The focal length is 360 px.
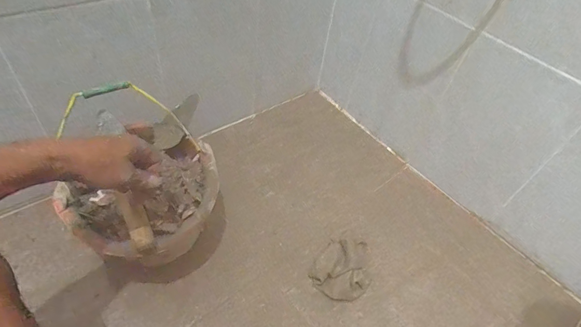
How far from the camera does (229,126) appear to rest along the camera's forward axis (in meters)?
1.051

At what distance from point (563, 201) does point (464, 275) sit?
10.13 inches

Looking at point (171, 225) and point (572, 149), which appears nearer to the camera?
point (171, 225)

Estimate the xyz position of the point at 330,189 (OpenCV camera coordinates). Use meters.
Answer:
(0.105, 0.067, 0.938)

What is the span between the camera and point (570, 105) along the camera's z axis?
0.669 meters

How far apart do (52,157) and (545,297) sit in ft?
3.142

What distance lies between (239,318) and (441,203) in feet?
1.891

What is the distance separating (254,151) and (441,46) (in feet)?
1.745

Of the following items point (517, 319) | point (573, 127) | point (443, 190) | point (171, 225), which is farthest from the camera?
point (443, 190)

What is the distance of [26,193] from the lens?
0.787m

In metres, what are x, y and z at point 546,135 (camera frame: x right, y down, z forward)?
(0.517, -0.056, 0.727)

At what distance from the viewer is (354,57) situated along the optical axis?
107.7cm

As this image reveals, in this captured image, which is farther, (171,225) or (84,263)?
(84,263)

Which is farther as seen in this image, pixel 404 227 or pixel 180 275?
pixel 404 227

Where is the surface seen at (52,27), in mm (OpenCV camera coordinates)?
(-316, -180, 478)

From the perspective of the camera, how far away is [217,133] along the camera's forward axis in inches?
40.00

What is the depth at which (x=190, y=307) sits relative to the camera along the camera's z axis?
0.716 metres

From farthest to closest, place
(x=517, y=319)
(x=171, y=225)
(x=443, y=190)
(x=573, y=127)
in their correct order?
(x=443, y=190)
(x=517, y=319)
(x=573, y=127)
(x=171, y=225)

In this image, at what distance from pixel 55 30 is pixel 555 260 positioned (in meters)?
1.038

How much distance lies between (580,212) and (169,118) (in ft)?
2.839

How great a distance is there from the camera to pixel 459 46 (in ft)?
2.597

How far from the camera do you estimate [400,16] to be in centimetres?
89.0

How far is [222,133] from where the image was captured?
1.021 metres
